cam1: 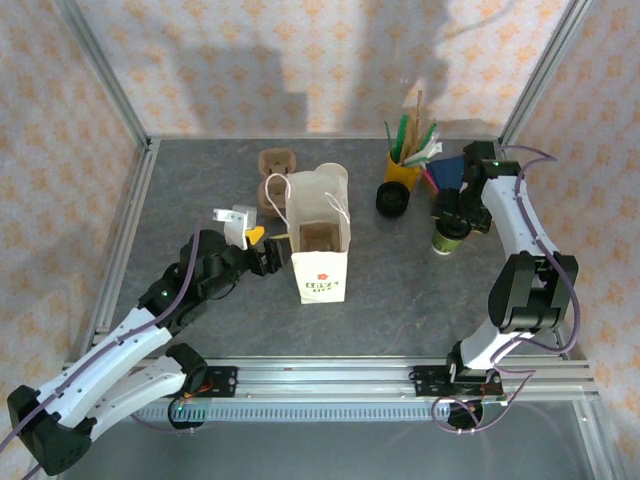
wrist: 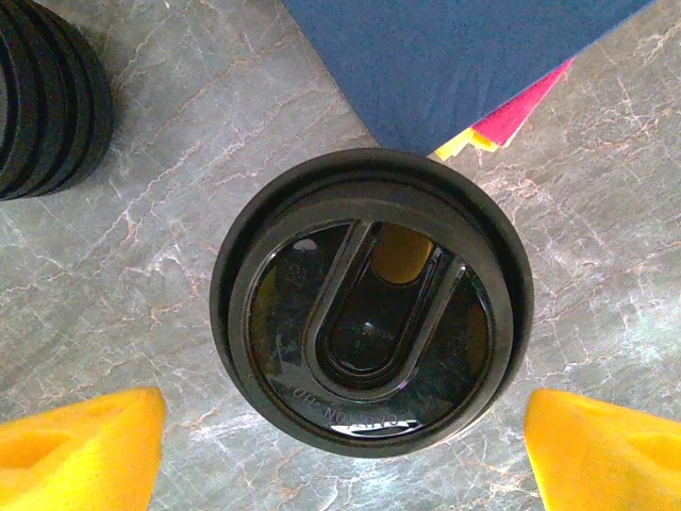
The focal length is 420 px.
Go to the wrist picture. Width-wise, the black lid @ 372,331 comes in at 9.0 centimetres.
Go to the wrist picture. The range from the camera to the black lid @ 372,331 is 10.7 centimetres.
